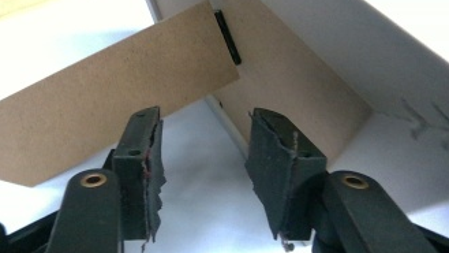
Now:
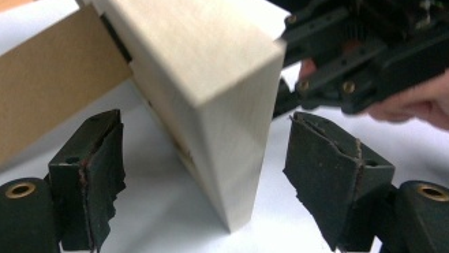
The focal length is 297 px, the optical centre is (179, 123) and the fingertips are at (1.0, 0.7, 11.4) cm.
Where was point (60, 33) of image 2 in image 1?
[168, 31]
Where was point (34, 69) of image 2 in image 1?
[133, 67]
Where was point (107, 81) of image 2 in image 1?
[209, 82]
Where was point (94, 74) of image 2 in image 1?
[198, 75]
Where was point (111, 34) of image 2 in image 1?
[223, 34]
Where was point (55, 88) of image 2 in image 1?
[150, 86]
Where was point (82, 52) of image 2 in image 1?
[189, 51]
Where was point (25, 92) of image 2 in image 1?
[118, 89]
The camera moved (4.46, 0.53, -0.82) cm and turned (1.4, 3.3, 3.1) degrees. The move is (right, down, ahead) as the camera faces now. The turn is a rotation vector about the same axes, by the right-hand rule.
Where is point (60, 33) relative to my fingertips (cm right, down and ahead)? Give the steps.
Same point in image 1: (168, 31)
Lens distortion: small
Without the rotation = (168, 31) rotated by (-1.4, -3.3, -3.1) degrees = (146, 40)
Disparity in x = 146 - 60 = 86 px
Pixels from centre = 146 - 179 = -33 px
Depth = (focal length * move right - pixels from centre * move ahead) / disparity = (297 * 4.46 - (-33) * (-0.82)) / 86 = (1324.62 - 27.06) / 86 = 1297.56 / 86 = 15.1 cm
Right of the camera = (x - centre x) * depth / focal length = (60 - 179) * 15.1 / 297 = -6.1 cm
Down from the camera = (y - centre y) * depth / focal length = (33 - 123) * 15.1 / 297 = -4.6 cm
Offset = (right, down, depth) - fingertips = (-6.1, -4.6, 15.1) - (1.0, 0.7, 11.4) = (-7.1, -5.3, 3.7) cm
Would closing now pinch that exact spot? no
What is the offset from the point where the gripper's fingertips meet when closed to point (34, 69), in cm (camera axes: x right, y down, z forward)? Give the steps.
Same point in image 1: (133, 67)
Lens distortion: small
Without the rotation = (133, 67) rotated by (-1.4, -3.3, -3.1) degrees = (113, 77)
Disparity in x = 113 - 34 = 79 px
Pixels from centre = 113 - 179 = -66 px
Depth = (focal length * move right - pixels from centre * move ahead) / disparity = (297 * 4.46 - (-66) * (-0.82)) / 79 = (1324.62 - 54.12) / 79 = 1270.5 / 79 = 16.1 cm
Right of the camera = (x - centre x) * depth / focal length = (34 - 179) * 16.1 / 297 = -7.9 cm
Down from the camera = (y - centre y) * depth / focal length = (69 - 123) * 16.1 / 297 = -2.9 cm
Offset = (right, down, depth) - fingertips = (-7.9, -2.9, 16.1) - (1.0, 0.7, 11.4) = (-8.9, -3.6, 4.7) cm
Would closing now pinch that exact spot? no
